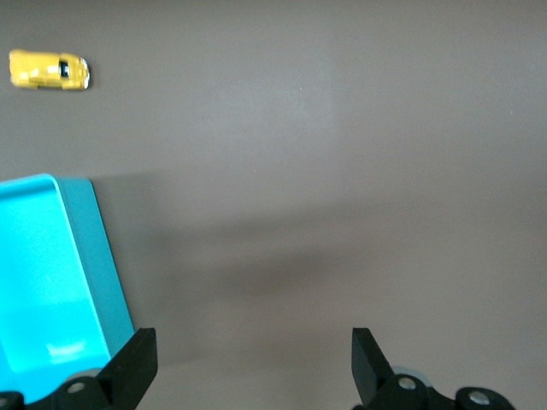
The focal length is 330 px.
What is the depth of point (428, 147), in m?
0.538
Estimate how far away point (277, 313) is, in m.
0.576
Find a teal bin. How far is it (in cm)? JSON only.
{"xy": [65, 319], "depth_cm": 56.7}
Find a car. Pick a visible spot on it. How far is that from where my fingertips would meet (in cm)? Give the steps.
Where the fingertips would meet: pixel (255, 333), depth ≈ 16.4 cm
Car: pixel (32, 70), depth ≈ 47.4 cm
Ahead = object depth − fingertip depth = 47.4 − 16.4 = 31.0 cm
Right of the fingertips ≈ -34.1 cm
Down from the fingertips ≈ -26.2 cm
Distance = √(ahead² + right² + down²) = √(31.0² + (-34.1)² + (-26.2)²) = 53.0 cm
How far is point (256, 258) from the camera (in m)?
0.559
